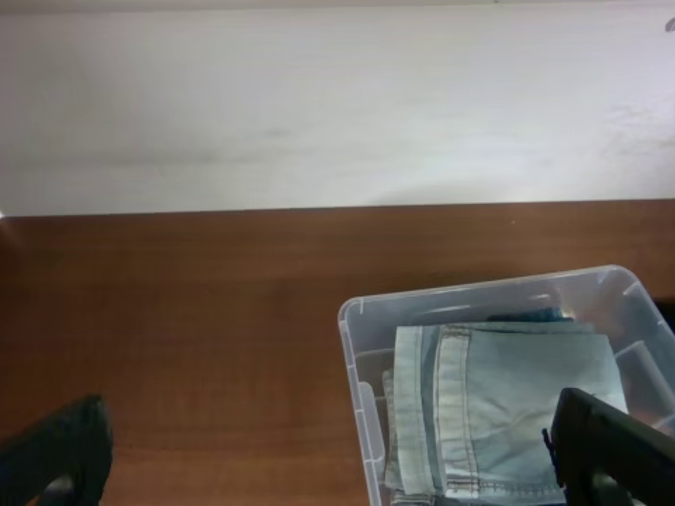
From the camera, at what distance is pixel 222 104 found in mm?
657

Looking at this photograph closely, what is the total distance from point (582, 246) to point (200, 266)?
657 millimetres

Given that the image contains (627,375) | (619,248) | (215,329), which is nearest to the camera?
(627,375)

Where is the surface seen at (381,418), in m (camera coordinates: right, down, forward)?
(0.059, 0.219, 0.603)

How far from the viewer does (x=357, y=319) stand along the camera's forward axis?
591mm

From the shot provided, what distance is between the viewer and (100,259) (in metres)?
0.773

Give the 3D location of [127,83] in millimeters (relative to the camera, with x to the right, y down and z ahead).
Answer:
(-289, -233, 624)

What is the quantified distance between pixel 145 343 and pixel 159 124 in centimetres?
32.8

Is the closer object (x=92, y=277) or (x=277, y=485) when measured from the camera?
(x=277, y=485)

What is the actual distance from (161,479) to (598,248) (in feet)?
2.517

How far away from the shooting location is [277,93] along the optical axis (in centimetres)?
64.8

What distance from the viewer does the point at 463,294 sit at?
58.9 cm

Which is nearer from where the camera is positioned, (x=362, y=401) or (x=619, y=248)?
(x=362, y=401)

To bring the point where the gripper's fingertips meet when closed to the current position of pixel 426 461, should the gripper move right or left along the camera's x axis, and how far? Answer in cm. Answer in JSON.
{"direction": "right", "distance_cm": 10.1}

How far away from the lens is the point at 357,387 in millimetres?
502

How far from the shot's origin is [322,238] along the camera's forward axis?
80.0cm

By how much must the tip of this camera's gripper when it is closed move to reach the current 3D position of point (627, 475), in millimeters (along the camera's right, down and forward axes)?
(48, 2, -23)

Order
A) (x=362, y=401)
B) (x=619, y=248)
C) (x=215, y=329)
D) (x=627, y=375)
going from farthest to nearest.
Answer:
(x=619, y=248), (x=215, y=329), (x=627, y=375), (x=362, y=401)

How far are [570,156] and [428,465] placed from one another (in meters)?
0.560

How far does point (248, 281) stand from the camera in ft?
2.445

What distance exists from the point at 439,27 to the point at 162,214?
0.561m

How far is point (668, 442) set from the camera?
6.9 cm

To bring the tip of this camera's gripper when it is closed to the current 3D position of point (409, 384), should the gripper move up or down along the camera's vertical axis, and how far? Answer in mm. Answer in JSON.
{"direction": "down", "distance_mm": 127}

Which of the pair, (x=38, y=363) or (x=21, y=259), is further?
(x=21, y=259)

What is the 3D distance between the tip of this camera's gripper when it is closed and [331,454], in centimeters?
53.8

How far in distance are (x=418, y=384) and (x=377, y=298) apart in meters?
0.115

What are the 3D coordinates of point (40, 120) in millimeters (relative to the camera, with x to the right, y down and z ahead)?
(-437, -195, 665)
